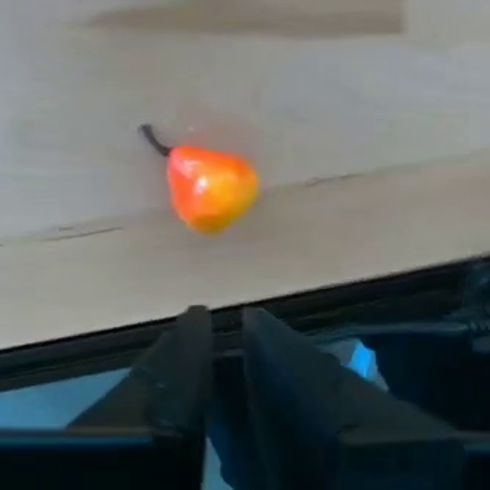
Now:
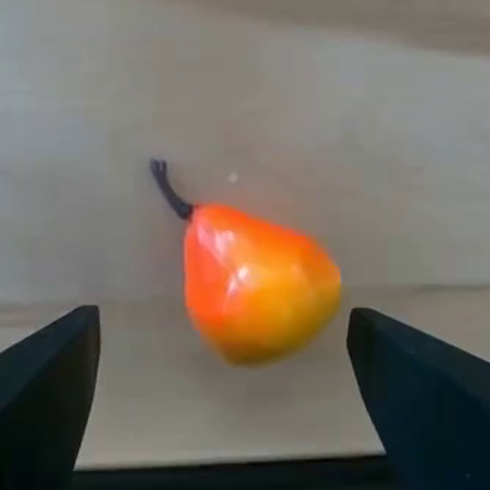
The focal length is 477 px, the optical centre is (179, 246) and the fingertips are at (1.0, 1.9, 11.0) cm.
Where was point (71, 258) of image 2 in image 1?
[99, 191]
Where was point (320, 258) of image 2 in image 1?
[245, 166]
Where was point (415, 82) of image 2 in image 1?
[287, 59]
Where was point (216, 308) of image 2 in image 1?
[190, 203]
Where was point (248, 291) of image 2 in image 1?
[206, 189]
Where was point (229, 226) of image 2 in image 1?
[192, 156]
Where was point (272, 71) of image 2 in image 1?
[201, 62]
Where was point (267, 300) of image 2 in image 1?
[218, 192]
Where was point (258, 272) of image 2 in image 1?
[211, 179]
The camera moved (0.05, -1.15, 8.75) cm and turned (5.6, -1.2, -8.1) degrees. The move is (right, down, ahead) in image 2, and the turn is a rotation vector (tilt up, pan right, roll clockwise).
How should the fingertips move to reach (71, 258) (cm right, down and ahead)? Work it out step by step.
Same point in image 1: (99, 191)
Lens distortion: small
Without the rotation = (99, 191) rotated by (-5.6, 1.2, 8.1) degrees = (115, 228)
Parallax in x = 115 - 71 = 44 px
Pixels from centre = 115 - 179 = -64 px
Depth = (focal length · move right - pixels from centre · move ahead) / parallax = (477 · 0.05 - (-64) · 8.75) / 44 = (23.85 - (-560)) / 44 = 583.85 / 44 = 13.3 cm
Right of the camera = (x - centre x) · depth / focal length = (71 - 179) · 13.3 / 477 = -3.0 cm
Down from the camera = (y - centre y) · depth / focal length = (258 - 246) · 13.3 / 477 = 0.3 cm
Offset = (right, down, depth) - fingertips = (-3.0, 0.3, 13.3) - (1.0, 1.9, 11.0) = (-4.0, -1.6, 2.3) cm
If I closed now, would that point be between the fingertips? no
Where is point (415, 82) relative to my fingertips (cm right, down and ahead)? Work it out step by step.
Same point in image 1: (287, 59)
Lens distortion: small
Without the rotation = (287, 59) rotated by (-5.6, 1.2, 8.1) degrees = (315, 127)
Parallax in x = 315 - 415 = -100 px
Pixels from centre = 315 - 179 = 136 px
Depth = (focal length · move right - pixels from centre · move ahead) / parallax = (477 · 0.05 - 136 · 8.75) / (-100) = (23.85 - 1190) / (-100) = -1166.15 / (-100) = 11.7 cm
Right of the camera = (x - centre x) · depth / focal length = (415 - 179) · 11.7 / 477 = 5.8 cm
Down from the camera = (y - centre y) · depth / focal length = (82 - 246) · 11.7 / 477 = -4.0 cm
Offset = (right, down, depth) - fingertips = (5.8, -4.0, 11.7) - (1.0, 1.9, 11.0) = (4.8, -5.9, 0.7) cm
If I closed now, would that point be between the fingertips? no
